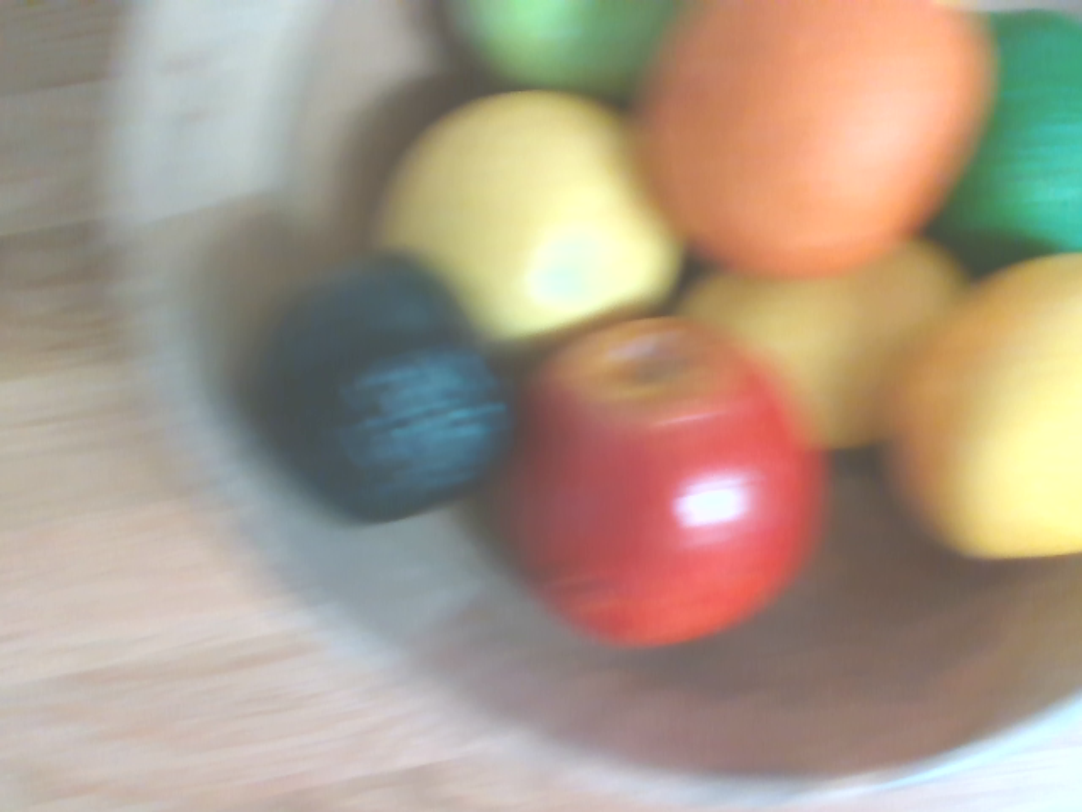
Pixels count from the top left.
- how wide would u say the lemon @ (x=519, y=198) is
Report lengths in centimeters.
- 5.7 centimeters
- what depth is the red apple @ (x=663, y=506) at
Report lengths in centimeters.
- 22.8 centimeters
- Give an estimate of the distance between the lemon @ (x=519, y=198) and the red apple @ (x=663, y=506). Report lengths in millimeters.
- 82 millimeters
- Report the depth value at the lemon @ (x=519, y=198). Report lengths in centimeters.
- 24.9 centimeters
